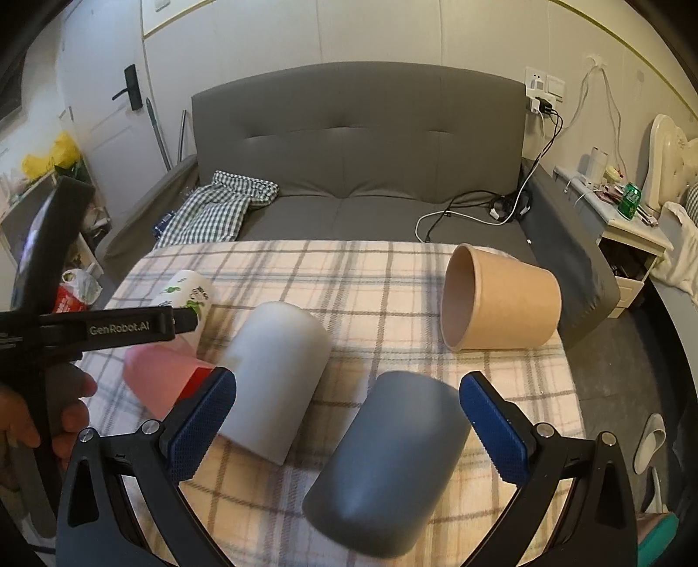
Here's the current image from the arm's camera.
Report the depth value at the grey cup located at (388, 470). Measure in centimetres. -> about 10.8 cm
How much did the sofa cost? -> The photo can't show that.
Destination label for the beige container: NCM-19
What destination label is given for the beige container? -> NCM-19
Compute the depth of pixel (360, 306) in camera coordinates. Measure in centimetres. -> about 26.4 cm
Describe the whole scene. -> A table with a plaid cloth stands in front of a dark grey sofa, with several cup-shaped containers lying on their sides on it. Gripper jaws with blue pads reach in from the bottom, and a hand is visible at the left. Behind are a pale wall, a white door, and a small side table near some cables.
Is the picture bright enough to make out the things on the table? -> Yes, it's bright enough.
